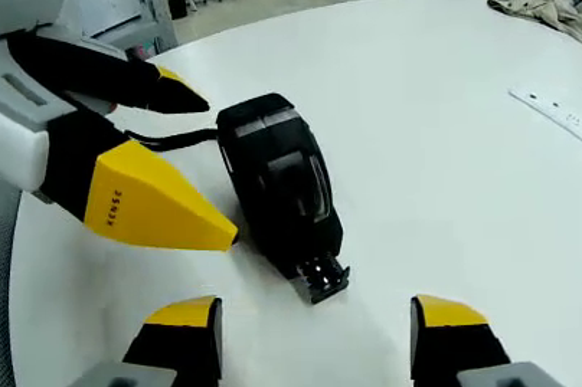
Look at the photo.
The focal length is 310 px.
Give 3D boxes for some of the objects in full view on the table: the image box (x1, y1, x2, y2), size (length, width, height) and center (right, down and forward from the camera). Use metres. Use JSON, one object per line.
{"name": "black stapler", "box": [218, 94, 350, 304], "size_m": [0.086, 0.044, 0.085], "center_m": [-0.002, 0.009, 0.166]}

